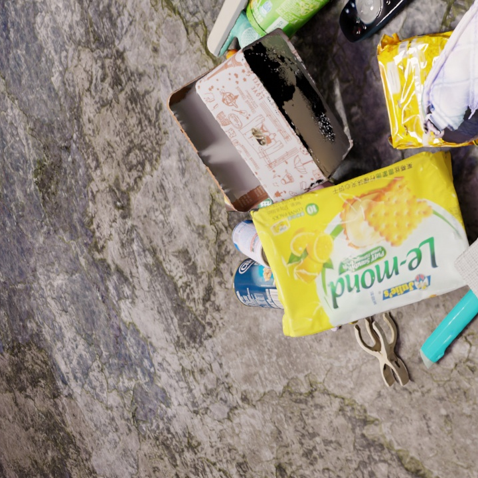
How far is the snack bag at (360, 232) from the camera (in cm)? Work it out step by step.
Opposite edges: (271, 272), (460, 213)
Real size ≈ 22.7 cm
Size in the image = sqrt((460 - 271)^2 + (272 - 213)^2) = 198 px
Focal length ≈ 610 px
Distance = focal length * real size / size in the image = 610 * 22.7 / 198 = 69.9 cm
